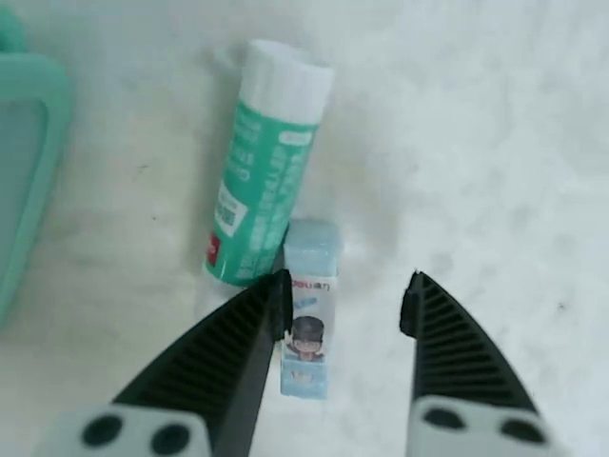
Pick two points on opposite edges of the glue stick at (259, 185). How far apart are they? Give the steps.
True size ≈ 2.2 cm
Endpoints: (221, 177), (298, 193)
Size in the image = sqrt((298 - 221)^2 + (193 - 177)^2) = 79 px
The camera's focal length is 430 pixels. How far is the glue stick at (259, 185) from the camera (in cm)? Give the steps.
Distance = focal length * true size / size in the image = 430 * 2.2 / 79 = 12.0 cm
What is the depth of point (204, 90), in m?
0.121
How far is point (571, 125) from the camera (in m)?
0.120
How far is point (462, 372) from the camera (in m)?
0.092
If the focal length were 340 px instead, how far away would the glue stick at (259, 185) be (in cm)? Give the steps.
Distance = focal length * true size / size in the image = 340 * 2.2 / 79 = 9.5 cm
